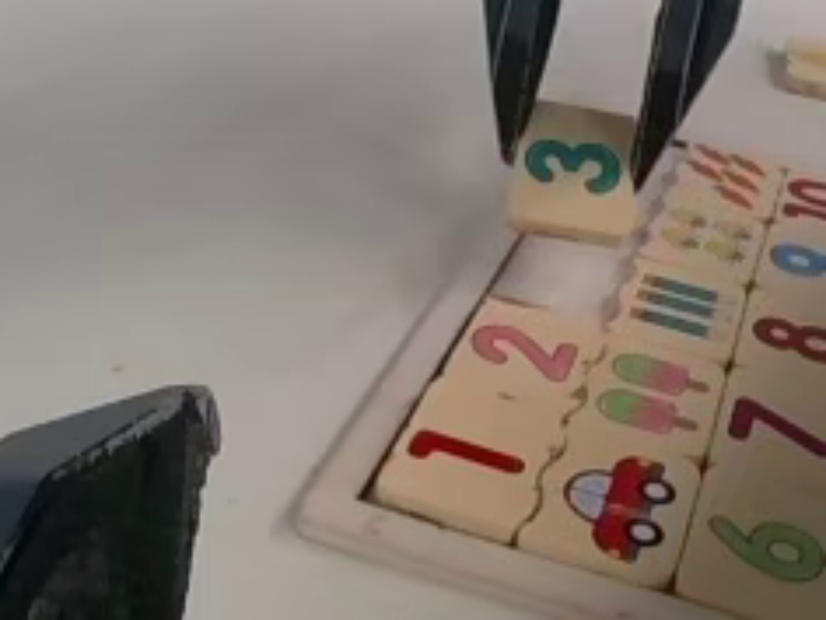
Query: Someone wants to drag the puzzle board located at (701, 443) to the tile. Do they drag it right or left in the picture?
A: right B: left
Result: B
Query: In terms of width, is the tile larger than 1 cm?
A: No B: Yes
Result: B
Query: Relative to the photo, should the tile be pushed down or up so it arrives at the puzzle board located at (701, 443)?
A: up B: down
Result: B
